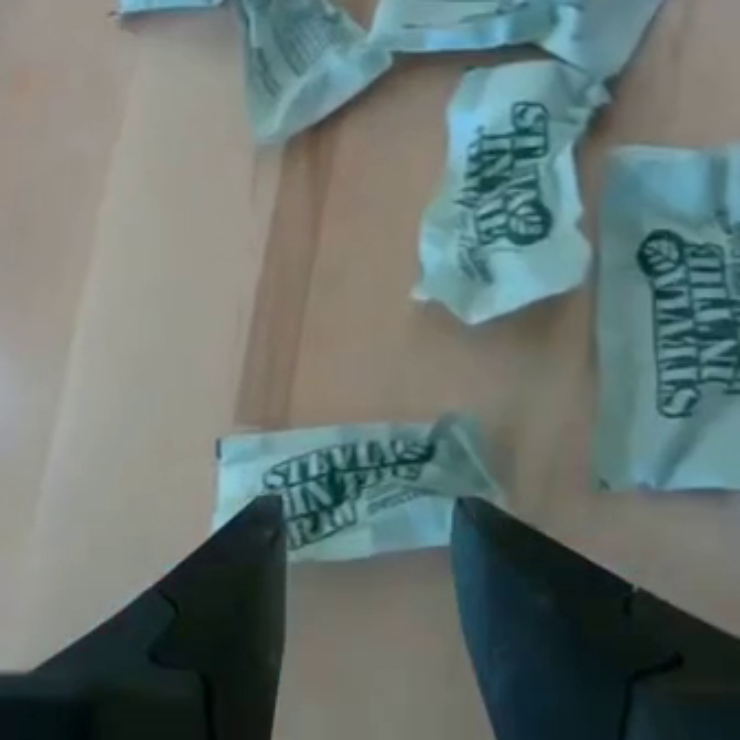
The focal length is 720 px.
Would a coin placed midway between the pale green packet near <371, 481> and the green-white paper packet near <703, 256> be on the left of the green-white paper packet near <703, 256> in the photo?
yes

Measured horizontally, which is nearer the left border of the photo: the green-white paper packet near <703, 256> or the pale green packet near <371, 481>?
the pale green packet

